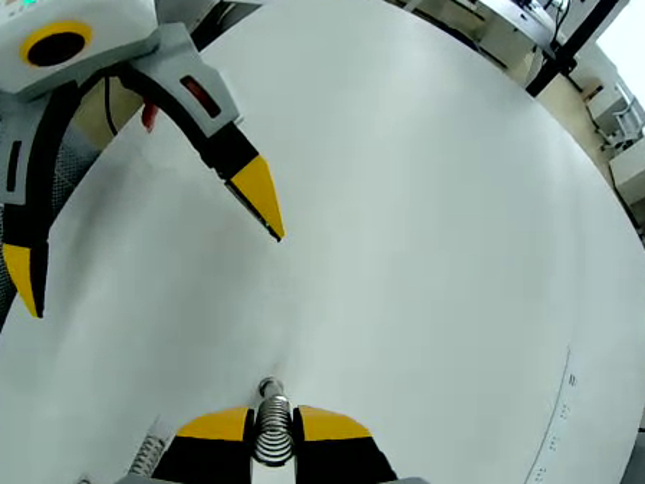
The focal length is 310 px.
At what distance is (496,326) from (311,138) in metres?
0.251

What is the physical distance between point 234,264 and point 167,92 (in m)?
0.132

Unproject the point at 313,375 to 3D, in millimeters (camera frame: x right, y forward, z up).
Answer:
(-4, 202, -95)

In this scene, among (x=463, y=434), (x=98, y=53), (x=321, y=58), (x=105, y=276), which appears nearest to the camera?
(x=98, y=53)

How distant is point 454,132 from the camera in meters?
0.323

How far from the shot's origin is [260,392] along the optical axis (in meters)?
0.189

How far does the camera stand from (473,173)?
1.011 feet

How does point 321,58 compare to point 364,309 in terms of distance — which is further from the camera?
point 321,58

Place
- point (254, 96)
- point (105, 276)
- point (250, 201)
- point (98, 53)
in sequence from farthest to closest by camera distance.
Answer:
1. point (254, 96)
2. point (105, 276)
3. point (250, 201)
4. point (98, 53)

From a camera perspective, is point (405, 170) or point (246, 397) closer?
point (246, 397)

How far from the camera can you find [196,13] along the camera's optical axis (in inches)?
23.48

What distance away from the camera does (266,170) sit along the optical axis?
5.88 inches

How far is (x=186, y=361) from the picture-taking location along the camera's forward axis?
0.601ft

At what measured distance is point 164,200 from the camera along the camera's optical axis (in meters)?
0.216

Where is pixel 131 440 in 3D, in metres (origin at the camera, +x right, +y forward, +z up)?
(-0.134, 0.152, -0.143)

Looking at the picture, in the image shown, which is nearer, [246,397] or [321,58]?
[246,397]

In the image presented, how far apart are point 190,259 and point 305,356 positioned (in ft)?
0.362

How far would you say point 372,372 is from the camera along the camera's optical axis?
213mm

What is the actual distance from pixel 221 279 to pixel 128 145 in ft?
0.507

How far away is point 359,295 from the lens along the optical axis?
0.230m

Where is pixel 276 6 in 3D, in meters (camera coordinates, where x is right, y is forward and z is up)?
(-0.050, 0.342, 0.348)

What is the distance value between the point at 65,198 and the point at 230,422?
0.253 metres

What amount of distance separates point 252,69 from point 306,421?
320mm
